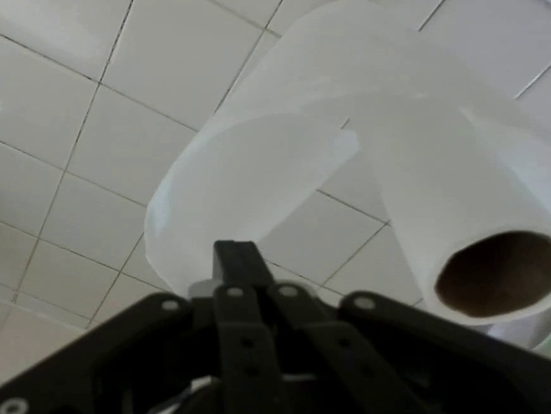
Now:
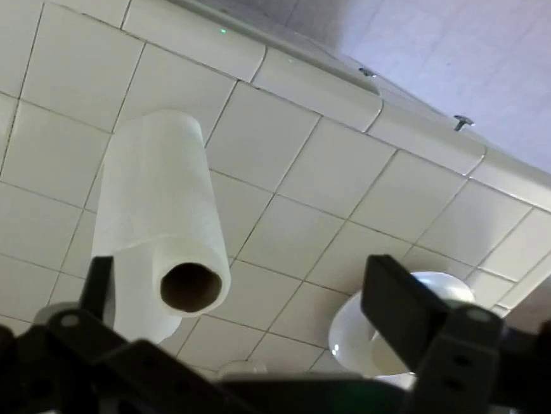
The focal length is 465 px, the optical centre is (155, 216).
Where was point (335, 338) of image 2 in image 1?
hidden
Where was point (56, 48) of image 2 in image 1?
out of view
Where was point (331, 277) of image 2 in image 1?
hidden
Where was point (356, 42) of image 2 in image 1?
out of view
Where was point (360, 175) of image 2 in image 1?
out of view
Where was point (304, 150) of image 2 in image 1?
[541, 82]
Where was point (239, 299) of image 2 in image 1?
[373, 275]
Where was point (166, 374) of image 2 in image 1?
on the gripper
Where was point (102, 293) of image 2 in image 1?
on the gripper
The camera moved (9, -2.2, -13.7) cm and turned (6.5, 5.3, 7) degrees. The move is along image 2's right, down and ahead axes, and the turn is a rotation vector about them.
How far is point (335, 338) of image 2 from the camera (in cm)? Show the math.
Match in image 1: hidden, so can't triangulate
Depth by eye ~ 70.7 cm
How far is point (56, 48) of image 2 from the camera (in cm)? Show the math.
Match in image 1: out of view, so can't triangulate
Depth by eye ~ 50.3 cm
